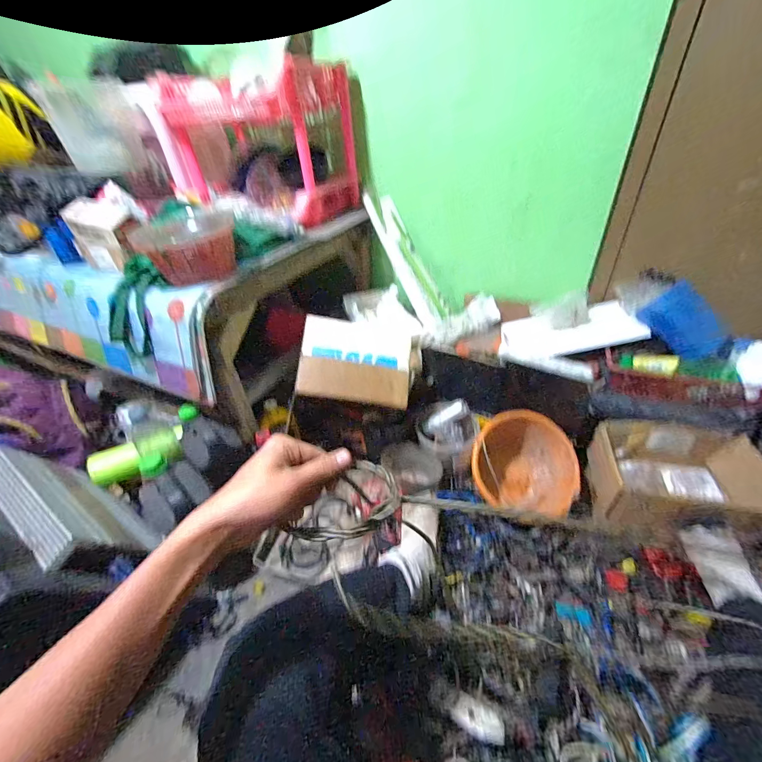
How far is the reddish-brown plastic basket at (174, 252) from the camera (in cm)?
75.8
